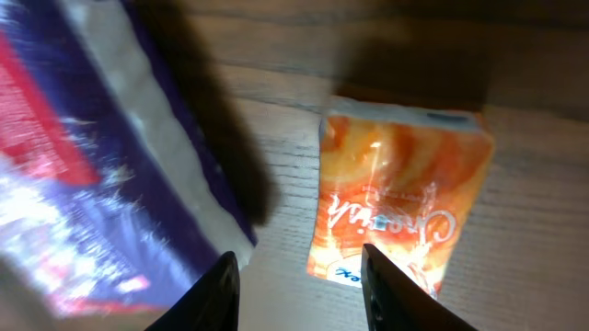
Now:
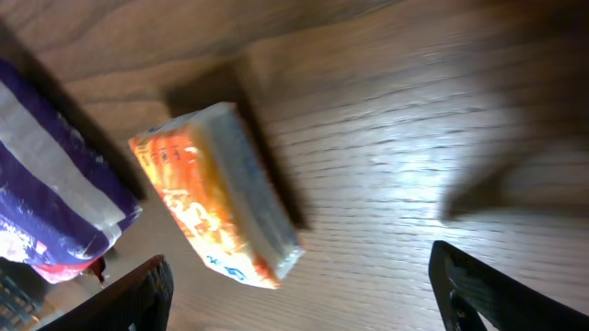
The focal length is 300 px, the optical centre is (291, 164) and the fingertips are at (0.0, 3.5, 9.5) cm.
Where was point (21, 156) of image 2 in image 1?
[159, 157]
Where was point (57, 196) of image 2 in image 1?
[194, 219]
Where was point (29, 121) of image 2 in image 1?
[163, 106]
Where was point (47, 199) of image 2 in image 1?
[187, 223]
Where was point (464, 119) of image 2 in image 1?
out of view
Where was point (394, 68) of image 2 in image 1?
out of view
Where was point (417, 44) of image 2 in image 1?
out of view
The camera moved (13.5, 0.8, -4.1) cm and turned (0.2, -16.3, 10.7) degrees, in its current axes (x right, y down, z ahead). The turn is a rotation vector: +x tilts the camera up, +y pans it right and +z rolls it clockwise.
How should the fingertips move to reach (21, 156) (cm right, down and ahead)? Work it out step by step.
Same point in image 1: (159, 157)
Lens distortion: small
Corrected for the turn = (159, 157) rotated by (-0.2, 16.3, -10.7) degrees = (252, 174)
Disparity in x = 252 - 21 = 231 px
Pixels from centre = 252 - 291 = -39 px
Depth = (focal length × move right - pixels from centre × move ahead) / disparity = (300 × 13.5 - (-39) × (-4.1)) / 231 = (4050 - 159.9) / 231 = 3890.1 / 231 = 16.8 cm
Right of the camera ≈ -15.4 cm
Down from the camera ≈ -0.4 cm
Offset = (right, down, depth) - fingertips = (-15.4, -0.4, 16.8) - (0.0, 3.5, 9.5) = (-15.4, -3.9, 7.3) cm
Between the fingers? no
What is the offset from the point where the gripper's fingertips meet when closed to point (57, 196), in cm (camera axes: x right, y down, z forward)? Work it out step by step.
Same point in image 1: (194, 219)
Lens distortion: small
Corrected for the turn = (194, 219) rotated by (-0.2, 16.3, -10.7) degrees = (293, 226)
Disparity in x = 293 - 57 = 236 px
Pixels from centre = 293 - 291 = 2 px
Depth = (focal length × move right - pixels from centre × move ahead) / disparity = (300 × 13.5 - 2 × (-4.1)) / 236 = (4050 - (-8.2)) / 236 = 4058.2 / 236 = 17.2 cm
Right of the camera ≈ -13.6 cm
Down from the camera ≈ 1.9 cm
Offset = (right, down, depth) - fingertips = (-13.6, 1.9, 17.2) - (0.0, 3.5, 9.5) = (-13.6, -1.6, 7.7) cm
Between the fingers? no
